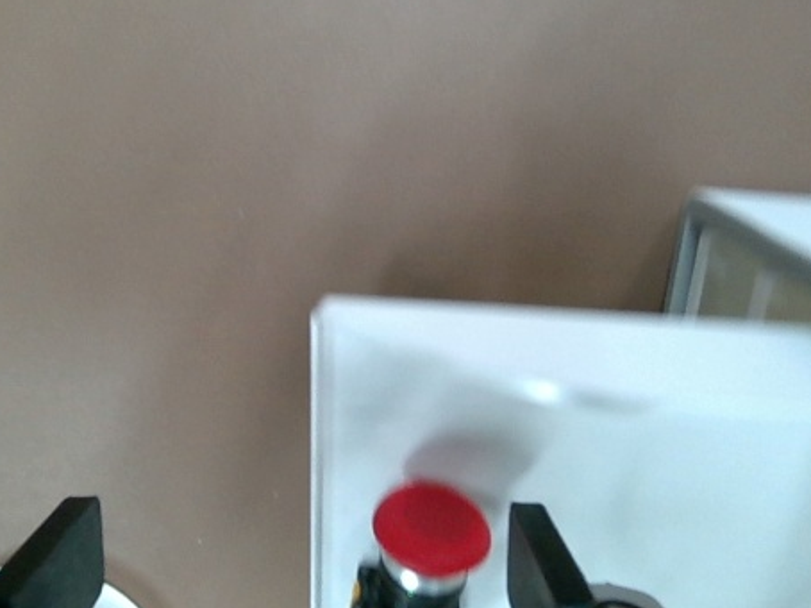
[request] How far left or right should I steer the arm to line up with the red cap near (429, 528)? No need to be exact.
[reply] right: 3 centimeters
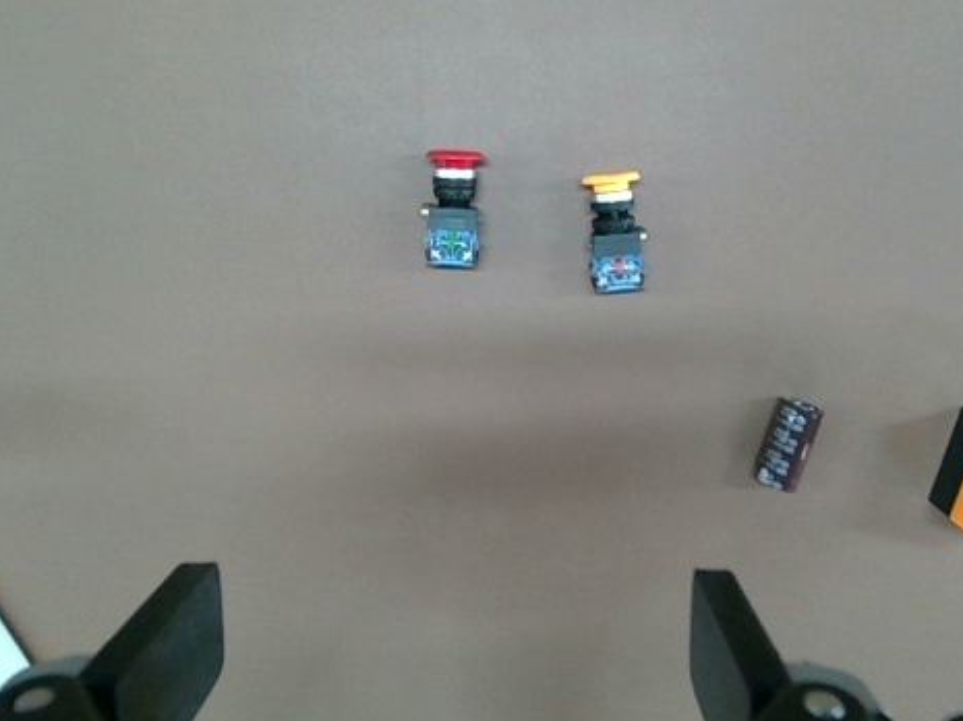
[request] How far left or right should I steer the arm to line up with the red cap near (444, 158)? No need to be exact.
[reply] left: 3 centimeters
